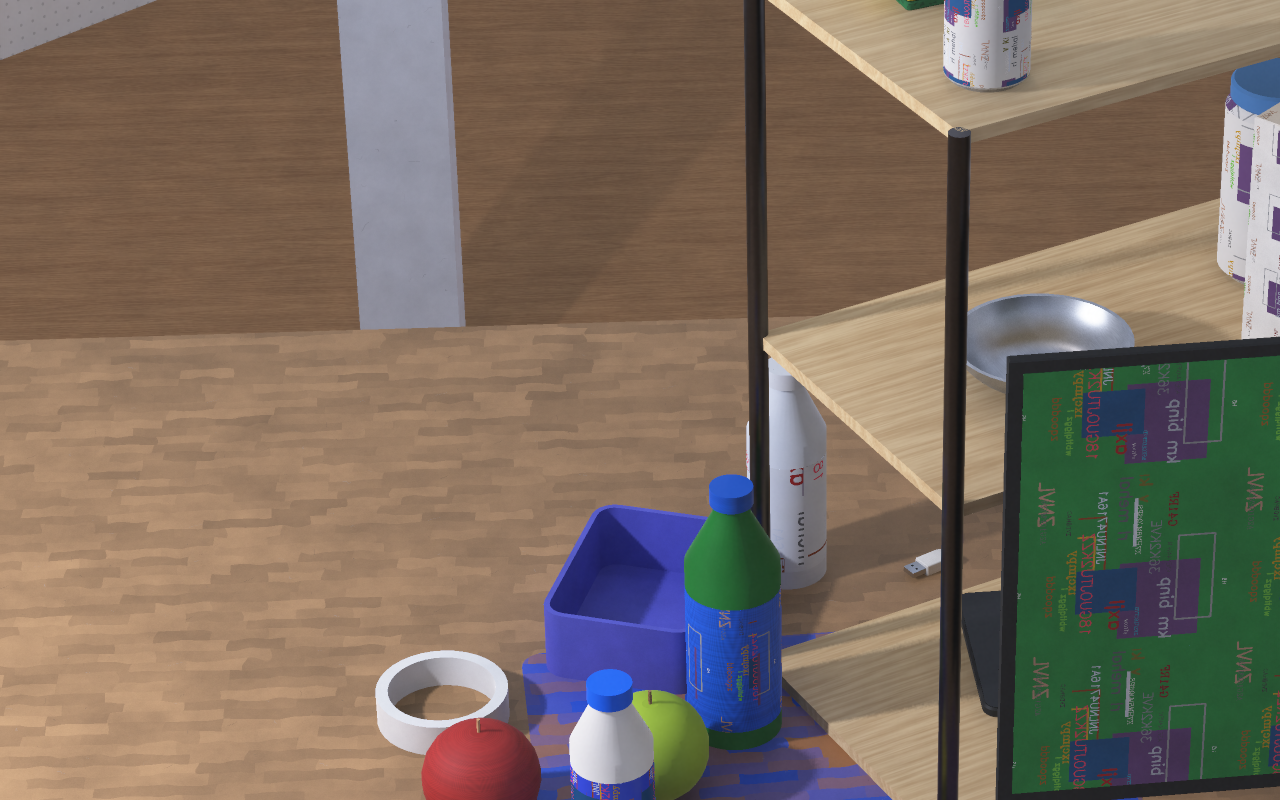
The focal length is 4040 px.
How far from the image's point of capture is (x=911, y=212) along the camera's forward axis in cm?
473.5

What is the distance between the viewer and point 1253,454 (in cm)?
245.4

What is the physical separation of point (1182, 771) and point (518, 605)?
23.17 inches

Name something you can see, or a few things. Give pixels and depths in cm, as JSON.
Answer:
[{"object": "bin", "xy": [623, 599], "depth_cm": 295.9}]

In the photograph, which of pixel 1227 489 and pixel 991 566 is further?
pixel 991 566

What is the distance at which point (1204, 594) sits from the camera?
250.5 centimetres

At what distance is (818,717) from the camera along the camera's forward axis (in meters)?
2.822

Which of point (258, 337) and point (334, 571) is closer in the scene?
point (334, 571)

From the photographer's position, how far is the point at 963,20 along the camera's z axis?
7.981 ft

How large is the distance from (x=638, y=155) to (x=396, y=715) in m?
2.137

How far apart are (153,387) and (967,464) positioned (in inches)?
34.77

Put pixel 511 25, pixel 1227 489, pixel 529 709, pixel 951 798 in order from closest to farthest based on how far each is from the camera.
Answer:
1. pixel 1227 489
2. pixel 951 798
3. pixel 529 709
4. pixel 511 25

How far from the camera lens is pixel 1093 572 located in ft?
8.163

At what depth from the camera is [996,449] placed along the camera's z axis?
2609 mm

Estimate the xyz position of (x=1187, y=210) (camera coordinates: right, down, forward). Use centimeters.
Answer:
(39.0, -13.5, 287.5)

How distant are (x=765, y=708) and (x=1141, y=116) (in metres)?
2.269

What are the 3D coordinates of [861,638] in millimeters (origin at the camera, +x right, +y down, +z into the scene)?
(159, 171, 2897)

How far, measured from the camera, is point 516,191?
15.761ft
